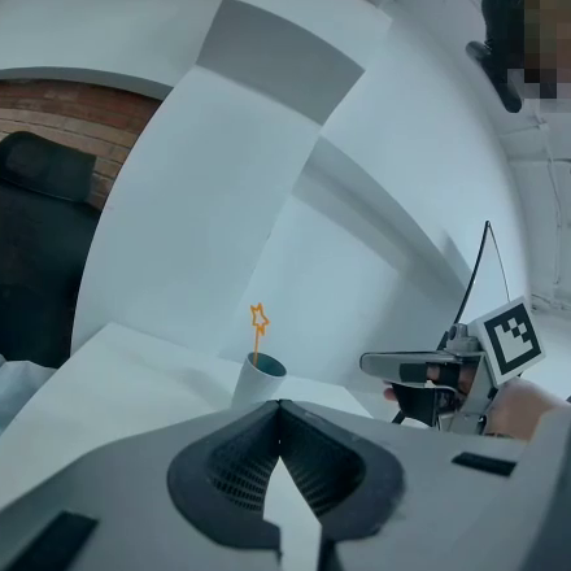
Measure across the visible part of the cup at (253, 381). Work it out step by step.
Physical span ≈ 6.8 cm
Endpoints: (238, 377), (277, 389)
Apparent span = √((277 − 238)² + (389 − 377)²) = 41 px
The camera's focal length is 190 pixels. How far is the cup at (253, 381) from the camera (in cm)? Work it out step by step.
Depth = focal length × physical span / apparent span = 190 × 6.8 / 41 = 31.5 cm
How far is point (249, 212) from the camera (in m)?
0.447
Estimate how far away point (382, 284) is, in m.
0.836
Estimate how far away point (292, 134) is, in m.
0.414
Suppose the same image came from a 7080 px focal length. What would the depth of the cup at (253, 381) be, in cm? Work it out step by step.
Depth = focal length × physical span / apparent span = 7080 × 6.8 / 41 = 1174.2 cm
